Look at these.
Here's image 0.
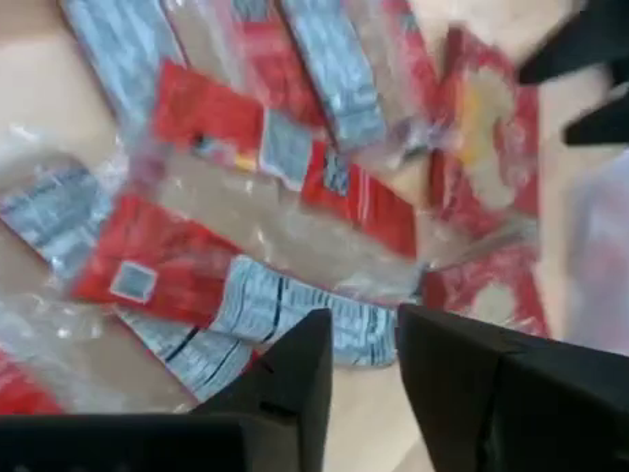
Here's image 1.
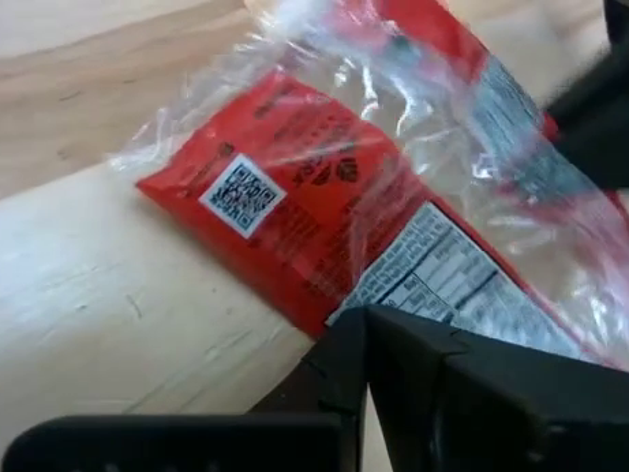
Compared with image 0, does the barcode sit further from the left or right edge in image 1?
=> left
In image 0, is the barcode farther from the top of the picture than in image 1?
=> yes
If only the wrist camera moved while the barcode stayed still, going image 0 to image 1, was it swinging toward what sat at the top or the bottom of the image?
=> the bottom
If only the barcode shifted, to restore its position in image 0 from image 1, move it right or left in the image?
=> left
